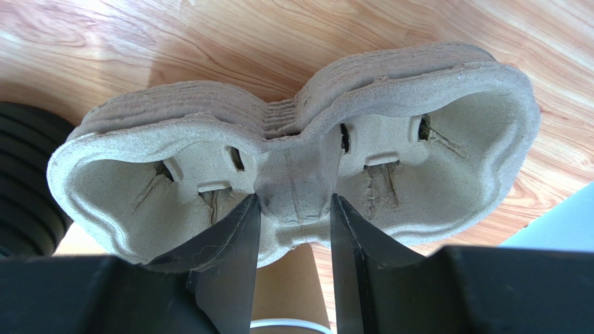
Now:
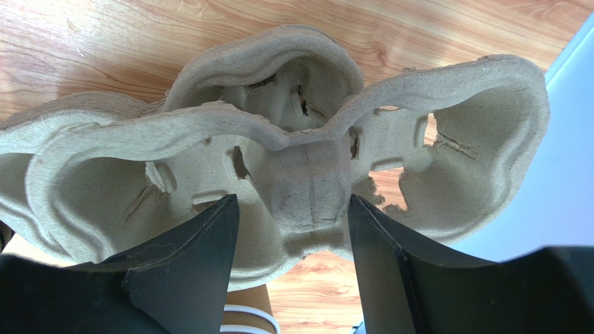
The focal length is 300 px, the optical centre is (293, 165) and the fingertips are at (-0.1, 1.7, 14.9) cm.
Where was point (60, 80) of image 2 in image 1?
[157, 54]
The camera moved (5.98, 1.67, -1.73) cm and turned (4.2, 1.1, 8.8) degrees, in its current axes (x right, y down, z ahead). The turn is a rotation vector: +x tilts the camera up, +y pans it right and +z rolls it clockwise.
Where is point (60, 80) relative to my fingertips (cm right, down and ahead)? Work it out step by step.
In image 1: (157, 54)
Lens distortion: small
With the camera's turn undone = (157, 54) rotated by (-4.2, -1.1, -8.8) degrees = (139, 99)
Parallax in x = 139 - 60 = 79 px
Pixels from centre = 139 - 293 = -154 px
Depth = (focal length * move right - pixels from centre * move ahead) / parallax = (300 * 5.98 - (-154) * (-1.73)) / 79 = (1794 - 266.42) / 79 = 1527.58 / 79 = 19.3 cm
Right of the camera ≈ -15.2 cm
Down from the camera ≈ -5.6 cm
From the fingertips = (right, down, depth) - fingertips = (-15.2, -5.6, 19.3) - (-0.1, 1.7, 14.9) = (-15.1, -7.3, 4.4) cm
Between the fingers? no
